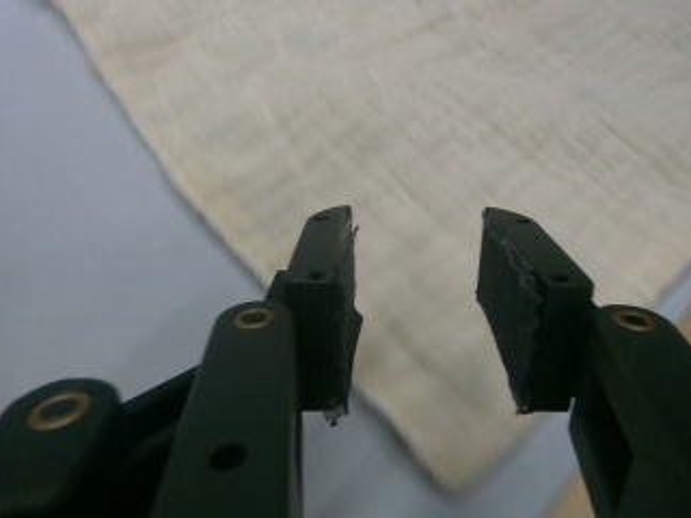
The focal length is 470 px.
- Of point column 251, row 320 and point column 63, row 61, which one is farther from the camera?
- Point column 63, row 61
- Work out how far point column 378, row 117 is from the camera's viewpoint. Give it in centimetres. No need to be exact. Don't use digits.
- Eighteen centimetres
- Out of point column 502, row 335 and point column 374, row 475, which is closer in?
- Point column 502, row 335
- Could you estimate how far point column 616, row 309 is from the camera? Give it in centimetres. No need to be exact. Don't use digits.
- Seven centimetres
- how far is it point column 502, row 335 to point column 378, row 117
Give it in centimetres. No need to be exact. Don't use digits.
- Twelve centimetres
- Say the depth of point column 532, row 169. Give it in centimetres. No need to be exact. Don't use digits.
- Seventeen centimetres
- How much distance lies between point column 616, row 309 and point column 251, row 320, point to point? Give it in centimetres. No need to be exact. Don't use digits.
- Six centimetres
